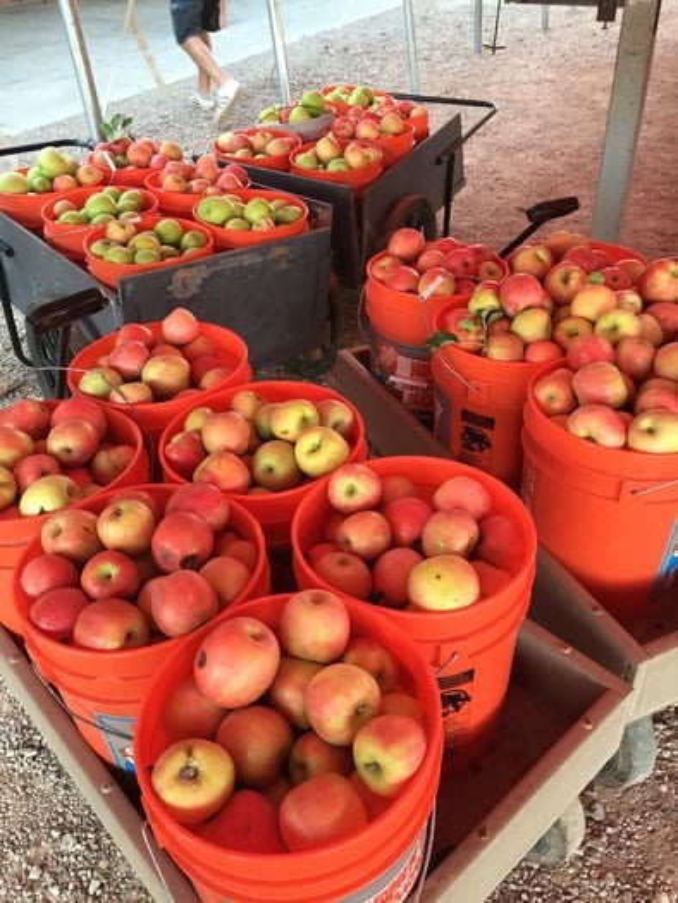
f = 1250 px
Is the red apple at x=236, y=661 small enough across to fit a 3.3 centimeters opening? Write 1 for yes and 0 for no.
0

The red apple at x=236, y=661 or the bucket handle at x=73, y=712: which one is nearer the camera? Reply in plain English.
The red apple is the nearer one.

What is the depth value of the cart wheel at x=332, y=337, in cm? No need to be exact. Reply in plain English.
It's roughly 277 centimeters from the lens.

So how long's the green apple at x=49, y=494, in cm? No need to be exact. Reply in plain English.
Maybe 8 centimeters.

